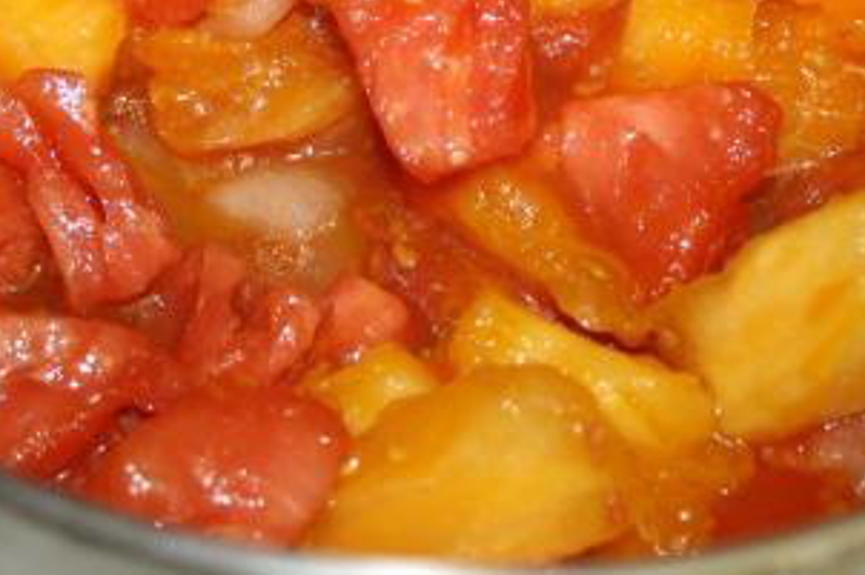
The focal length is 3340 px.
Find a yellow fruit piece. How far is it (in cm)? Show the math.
Pixel: (479, 473)
Edge pixels: (327, 502), (600, 453)
Span in the image = √((600 - 327)² + (502 - 453)²) = 277 px
Real span ≈ 3.5 cm
Depth = focal length × real span / span in the image = 3340 × 3.5 / 277 = 42.2 cm
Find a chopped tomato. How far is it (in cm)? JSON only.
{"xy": [27, 384], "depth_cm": 44.8}
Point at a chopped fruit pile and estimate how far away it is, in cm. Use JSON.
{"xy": [462, 118], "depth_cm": 47.7}
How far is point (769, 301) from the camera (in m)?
0.453
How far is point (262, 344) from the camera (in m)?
0.453
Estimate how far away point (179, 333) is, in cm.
47.0
